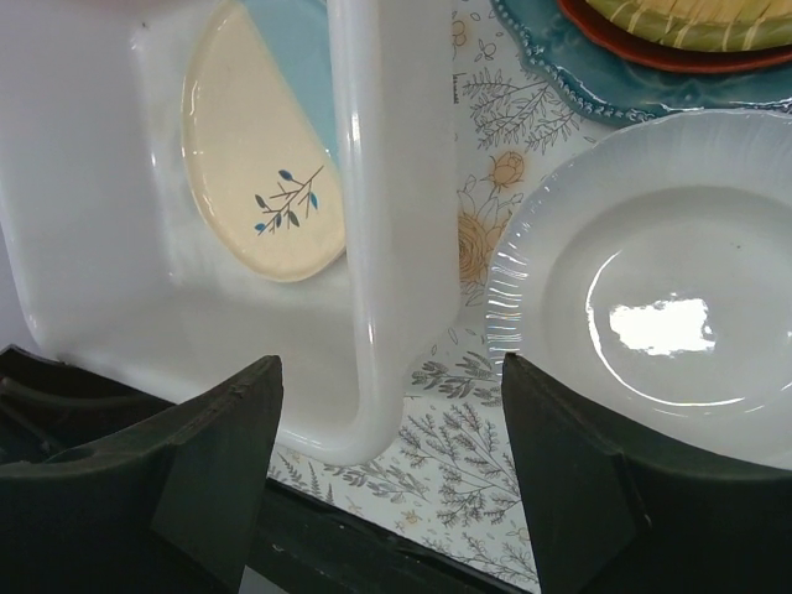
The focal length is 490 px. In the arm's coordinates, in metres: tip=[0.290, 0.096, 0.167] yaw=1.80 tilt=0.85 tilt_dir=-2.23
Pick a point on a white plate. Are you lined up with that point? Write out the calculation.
White plate: at (641, 275)
Spot straight below the gripper: (537, 292)
Gap right in the image ≈ 0.043 m
Gap up in the image ≈ 0.010 m
Image right, in the arm's axes = (cos(yaw), sin(yaw)) = (cos(1.80), sin(1.80)) = (-0.227, 0.974)
Image up, in the arm's axes = (-sin(yaw), cos(yaw)) = (-0.974, -0.227)
Move = gap right × image right + gap up × image up = 0.043 × (-0.227, 0.974) + 0.010 × (-0.974, -0.227) = (-0.020, 0.040) m
Goal = tip + move = (0.290, 0.096) + (-0.020, 0.040) = (0.270, 0.136) m
Length of the move = √((-0.020)² + 0.040²) = 0.045 m
Lined up (within 0.02 m)? 0.045 ≥ 0.02, so no
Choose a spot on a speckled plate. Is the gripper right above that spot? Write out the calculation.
Speckled plate: at (614, 92)
Spot straight below the gripper: (537, 292)
Gap right in the image ≈ 0.026 m
Gap up in the image ≈ 0.094 m
Image right, in the arm's axes = (cos(yaw), sin(yaw)) = (cos(1.80), sin(1.80)) = (-0.227, 0.974)
Image up, in the arm's axes = (-sin(yaw), cos(yaw)) = (-0.974, -0.227)
Move = gap right × image right + gap up × image up = 0.026 × (-0.227, 0.974) + 0.094 × (-0.974, -0.227) = (-0.097, 0.004) m
Goal = tip + move = (0.290, 0.096) + (-0.097, 0.004) = (0.193, 0.100) m
Length of the move = √((-0.097)² + 0.004²) = 0.097 m
Lined up (within 0.02 m)? 0.097 ≥ 0.02, so no
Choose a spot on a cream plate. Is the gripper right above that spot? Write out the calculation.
Cream plate: at (265, 185)
Spot straight below the gripper: (537, 292)
Gap right in the image ≈ -0.219 m
Gap up in the image ≈ 0.052 m
Image right, in the arm's axes = (cos(yaw), sin(yaw)) = (cos(1.80), sin(1.80)) = (-0.227, 0.974)
Image up, in the arm's axes = (-sin(yaw), cos(yaw)) = (-0.974, -0.227)
Move = gap right × image right + gap up × image up = -0.219 × (-0.227, 0.974) + 0.052 × (-0.974, -0.227) = (-0.001, -0.225) m
Goal = tip + move = (0.290, 0.096) + (-0.001, -0.225) = (0.289, -0.129) m
Length of the move = √((-0.001)² + (-0.225)²) = 0.225 m
Lined up (within 0.02 m)? 0.225 ≥ 0.02, so no
